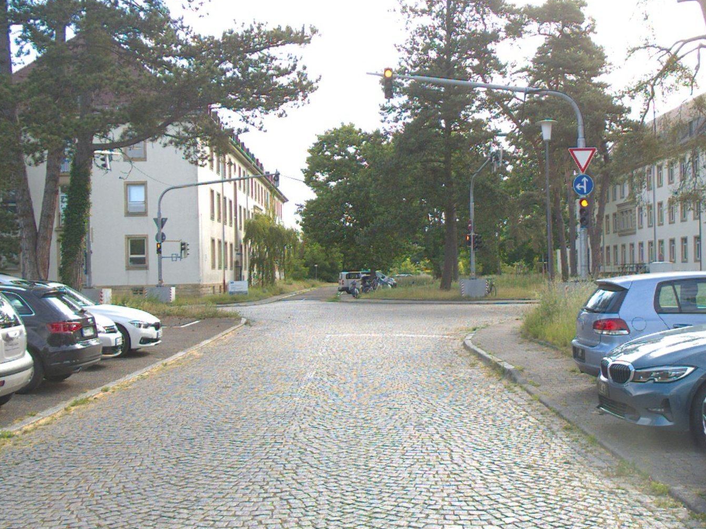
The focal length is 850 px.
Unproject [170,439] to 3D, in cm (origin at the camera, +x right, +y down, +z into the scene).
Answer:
(-179, 163, 842)

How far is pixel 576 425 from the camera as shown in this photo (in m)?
8.80

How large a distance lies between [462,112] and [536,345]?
126 ft

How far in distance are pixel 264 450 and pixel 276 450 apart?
109 millimetres

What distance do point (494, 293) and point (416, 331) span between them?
2847cm

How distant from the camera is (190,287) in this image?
5828 centimetres

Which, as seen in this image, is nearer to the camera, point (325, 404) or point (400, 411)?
point (400, 411)

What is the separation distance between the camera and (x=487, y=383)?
12.3 m

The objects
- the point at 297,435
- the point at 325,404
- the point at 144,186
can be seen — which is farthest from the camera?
the point at 144,186

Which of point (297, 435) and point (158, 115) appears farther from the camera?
point (158, 115)

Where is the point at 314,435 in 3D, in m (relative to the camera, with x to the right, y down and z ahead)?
(-0.37, 1.58, 8.25)

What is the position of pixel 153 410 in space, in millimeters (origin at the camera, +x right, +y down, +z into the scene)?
(-2438, 1700, 10549)

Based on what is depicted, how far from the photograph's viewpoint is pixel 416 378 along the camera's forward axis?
1289 cm

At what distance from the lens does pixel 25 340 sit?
1046 centimetres

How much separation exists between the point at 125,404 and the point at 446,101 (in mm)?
43873

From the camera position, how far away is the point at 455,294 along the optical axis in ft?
156

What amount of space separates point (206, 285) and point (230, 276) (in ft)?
36.5

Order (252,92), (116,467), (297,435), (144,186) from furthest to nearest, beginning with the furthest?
(144,186), (252,92), (297,435), (116,467)

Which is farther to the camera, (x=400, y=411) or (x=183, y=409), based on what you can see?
(x=183, y=409)

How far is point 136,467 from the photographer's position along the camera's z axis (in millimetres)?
7214

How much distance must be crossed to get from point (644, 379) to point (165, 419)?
17.1 ft

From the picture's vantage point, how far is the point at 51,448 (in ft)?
27.4

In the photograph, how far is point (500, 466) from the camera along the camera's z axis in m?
6.89
